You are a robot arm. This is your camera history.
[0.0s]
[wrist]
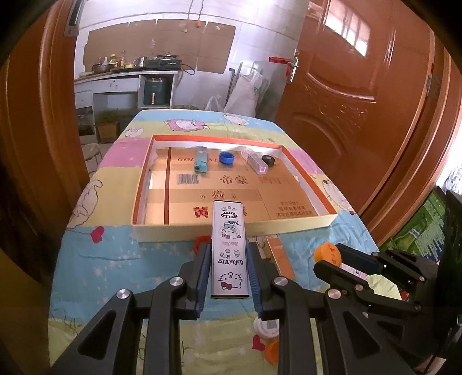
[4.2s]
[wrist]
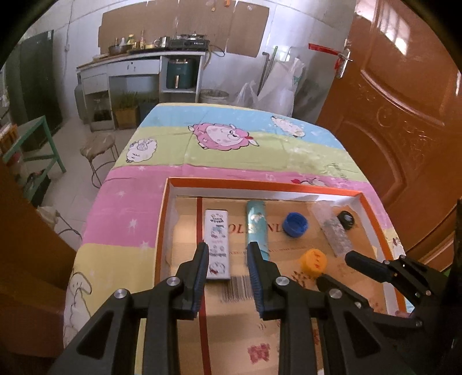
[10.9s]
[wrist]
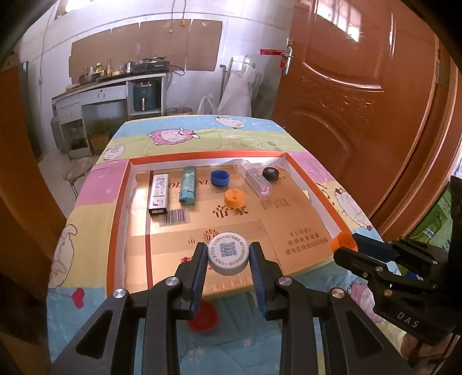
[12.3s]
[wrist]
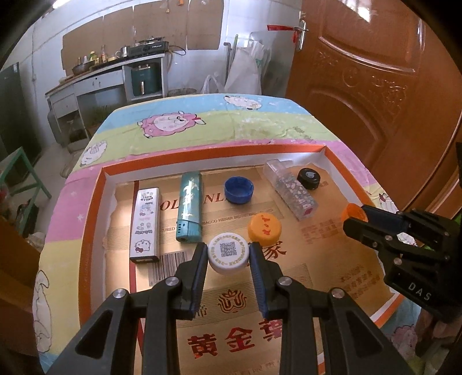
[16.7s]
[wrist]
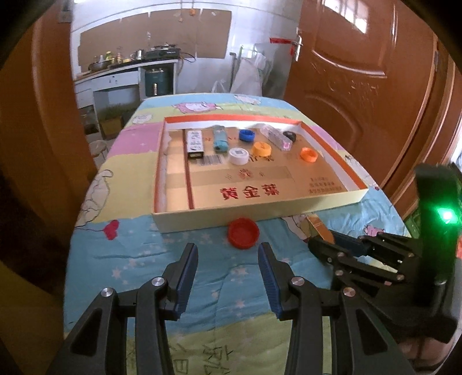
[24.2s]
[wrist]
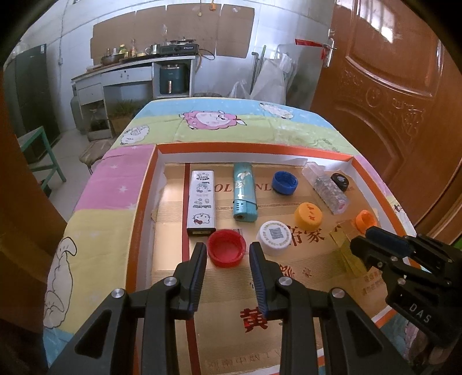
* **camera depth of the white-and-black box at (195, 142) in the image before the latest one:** 10 inches
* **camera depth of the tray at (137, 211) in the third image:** 9 inches
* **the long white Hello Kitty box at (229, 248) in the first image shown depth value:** 5 inches
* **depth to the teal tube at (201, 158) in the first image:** 12 inches
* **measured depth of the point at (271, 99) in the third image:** 53 inches
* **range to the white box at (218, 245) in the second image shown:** 7 inches
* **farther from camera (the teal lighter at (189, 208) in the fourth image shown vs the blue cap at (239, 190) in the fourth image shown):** the blue cap
